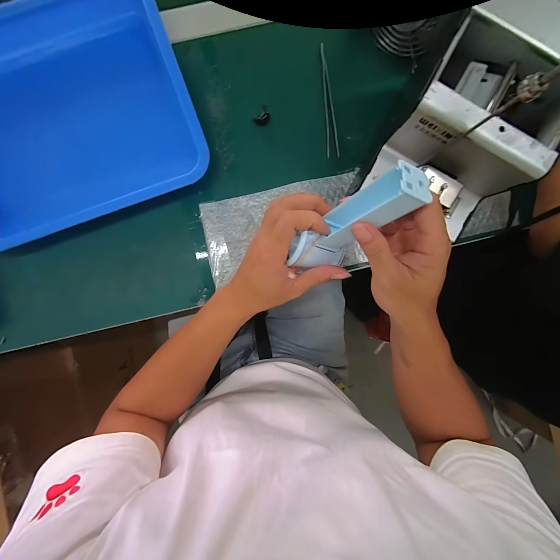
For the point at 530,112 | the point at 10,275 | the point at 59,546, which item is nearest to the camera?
the point at 59,546

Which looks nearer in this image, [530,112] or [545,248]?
[530,112]

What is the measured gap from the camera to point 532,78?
0.160 meters

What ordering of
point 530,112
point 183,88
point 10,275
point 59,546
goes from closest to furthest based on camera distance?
1. point 59,546
2. point 530,112
3. point 183,88
4. point 10,275

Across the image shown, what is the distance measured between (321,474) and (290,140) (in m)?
0.383

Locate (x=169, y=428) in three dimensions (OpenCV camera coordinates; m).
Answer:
(-0.137, 0.185, 0.312)

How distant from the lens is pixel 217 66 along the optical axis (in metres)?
0.332

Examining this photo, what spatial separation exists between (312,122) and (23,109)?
40.1 centimetres

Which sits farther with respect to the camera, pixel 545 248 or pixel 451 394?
pixel 545 248

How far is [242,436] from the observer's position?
24.9 centimetres

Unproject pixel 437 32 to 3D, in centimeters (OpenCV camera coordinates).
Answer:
(18.2, -28.6, 29.0)

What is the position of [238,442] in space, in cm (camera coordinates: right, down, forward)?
(-4.0, 15.7, 24.2)

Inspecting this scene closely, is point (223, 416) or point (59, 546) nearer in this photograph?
point (59, 546)

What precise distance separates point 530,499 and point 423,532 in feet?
0.457

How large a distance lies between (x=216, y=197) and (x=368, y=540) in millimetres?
370

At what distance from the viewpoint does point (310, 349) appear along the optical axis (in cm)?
47.7

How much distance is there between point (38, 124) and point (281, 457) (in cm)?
54.7

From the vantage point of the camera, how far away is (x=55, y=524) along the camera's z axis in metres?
0.187

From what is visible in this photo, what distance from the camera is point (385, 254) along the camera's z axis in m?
0.209

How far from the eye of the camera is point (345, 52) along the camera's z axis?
32.4cm

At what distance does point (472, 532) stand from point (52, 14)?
0.666 metres

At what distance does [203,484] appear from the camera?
198mm

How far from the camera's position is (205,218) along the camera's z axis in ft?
1.130
